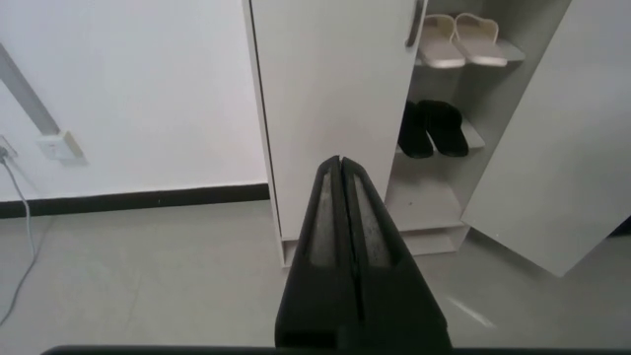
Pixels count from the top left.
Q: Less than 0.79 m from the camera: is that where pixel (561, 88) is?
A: yes
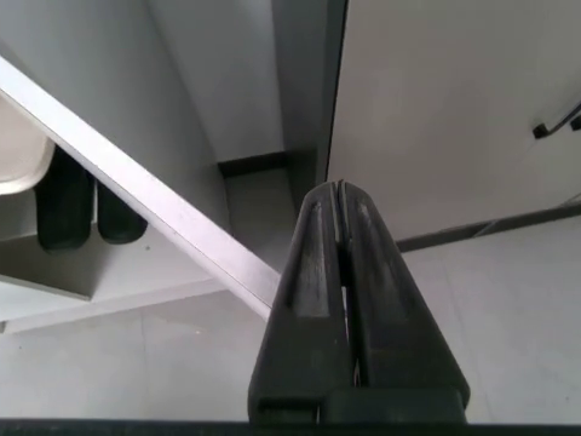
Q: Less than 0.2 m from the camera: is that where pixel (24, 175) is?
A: no
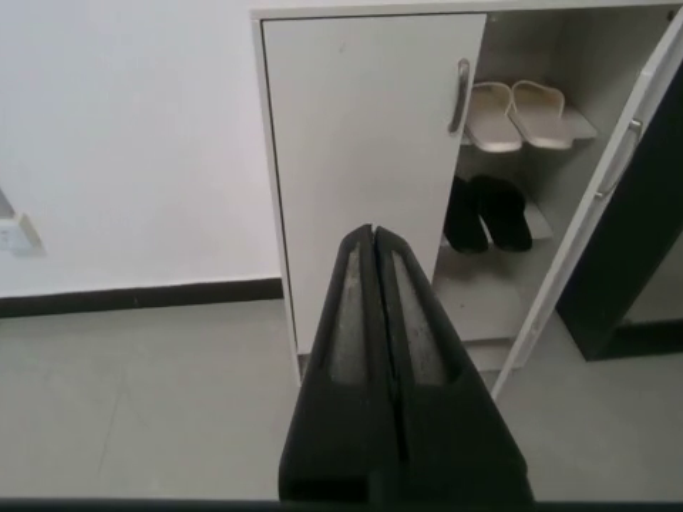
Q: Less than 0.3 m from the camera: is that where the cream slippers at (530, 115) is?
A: no
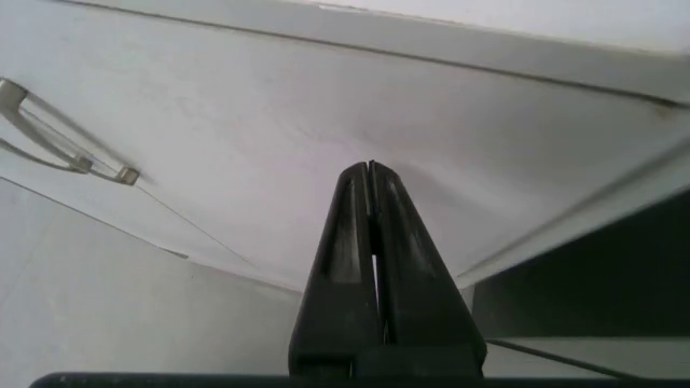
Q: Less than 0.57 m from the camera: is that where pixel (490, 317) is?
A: no
